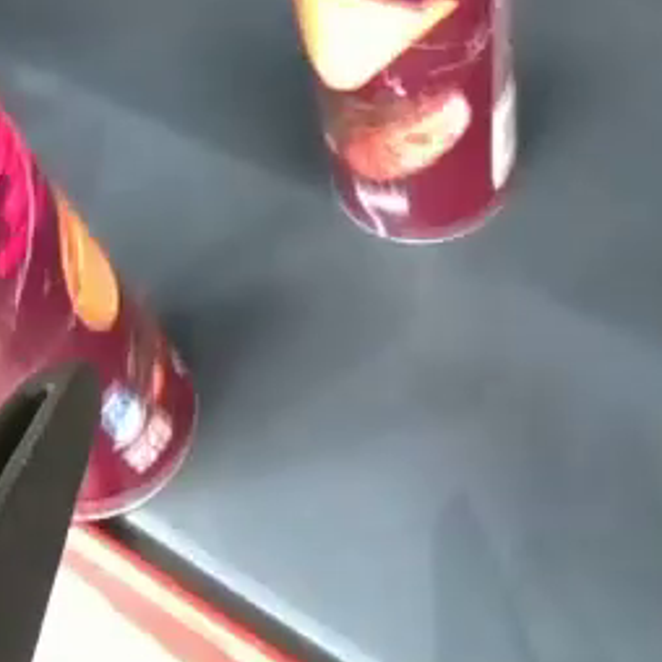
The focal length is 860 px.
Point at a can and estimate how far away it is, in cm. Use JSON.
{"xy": [402, 6], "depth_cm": 20.9}
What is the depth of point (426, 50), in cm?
22.1
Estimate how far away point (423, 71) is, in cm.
22.6
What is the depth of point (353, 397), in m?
0.256
